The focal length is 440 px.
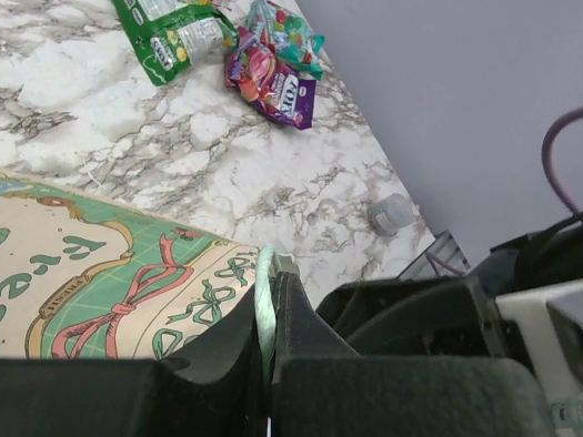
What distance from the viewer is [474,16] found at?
0.737 meters

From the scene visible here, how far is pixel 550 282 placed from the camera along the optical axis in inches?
9.88

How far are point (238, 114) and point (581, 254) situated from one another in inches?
19.72

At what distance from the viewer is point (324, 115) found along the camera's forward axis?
2.586 feet

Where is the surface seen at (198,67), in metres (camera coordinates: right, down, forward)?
(-0.134, -0.218, 0.631)

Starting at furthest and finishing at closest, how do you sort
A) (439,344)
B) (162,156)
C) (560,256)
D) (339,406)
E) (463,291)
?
(162,156) > (560,256) > (439,344) > (463,291) > (339,406)

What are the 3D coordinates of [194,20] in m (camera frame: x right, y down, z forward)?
(-0.127, -0.259, 0.574)

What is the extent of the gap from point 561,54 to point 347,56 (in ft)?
1.275

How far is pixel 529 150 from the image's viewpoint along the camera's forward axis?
2.452ft

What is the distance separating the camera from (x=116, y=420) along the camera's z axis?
30mm

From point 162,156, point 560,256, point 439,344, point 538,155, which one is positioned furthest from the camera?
point 538,155

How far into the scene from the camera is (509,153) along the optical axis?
2.523 ft

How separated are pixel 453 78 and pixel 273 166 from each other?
1.288 ft

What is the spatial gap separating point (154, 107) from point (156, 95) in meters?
0.019

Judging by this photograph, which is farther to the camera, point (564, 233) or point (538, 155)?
point (538, 155)

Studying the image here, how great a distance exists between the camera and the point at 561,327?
184 millimetres

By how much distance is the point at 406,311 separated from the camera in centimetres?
21.6

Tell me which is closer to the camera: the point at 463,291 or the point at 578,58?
the point at 463,291

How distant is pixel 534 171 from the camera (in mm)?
753

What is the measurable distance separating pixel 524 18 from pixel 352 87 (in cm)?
33.2

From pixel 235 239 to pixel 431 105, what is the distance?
497 millimetres

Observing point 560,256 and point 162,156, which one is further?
point 162,156

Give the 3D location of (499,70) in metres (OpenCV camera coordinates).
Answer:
(0.355, -0.253, 0.739)
